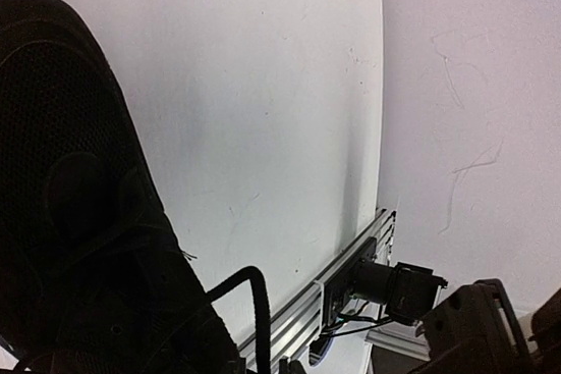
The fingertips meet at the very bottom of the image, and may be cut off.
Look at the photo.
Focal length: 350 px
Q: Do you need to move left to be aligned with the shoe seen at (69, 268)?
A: yes
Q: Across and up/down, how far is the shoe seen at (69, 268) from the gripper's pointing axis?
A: Move 0.066 meters to the left and 0.022 meters up.
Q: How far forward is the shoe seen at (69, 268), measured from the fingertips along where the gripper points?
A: That'd be 0.018 meters.
